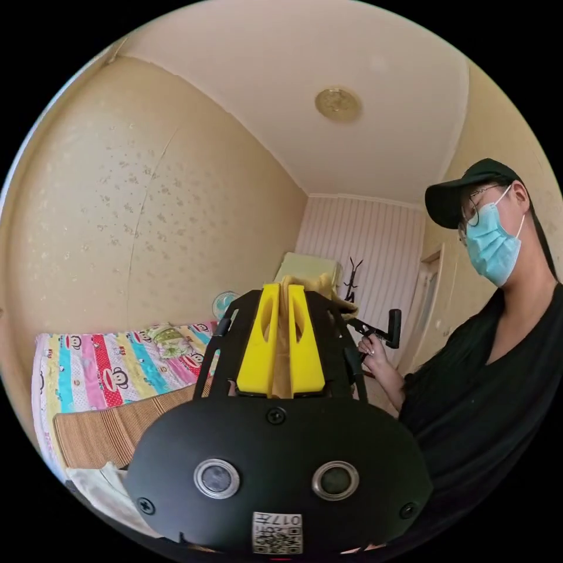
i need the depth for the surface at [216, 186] 155 centimeters
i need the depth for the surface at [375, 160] 163 centimeters
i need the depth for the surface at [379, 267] 267 centimeters
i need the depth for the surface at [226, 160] 151 centimeters
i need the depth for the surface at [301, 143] 174 centimeters
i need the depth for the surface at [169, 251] 137 centimeters
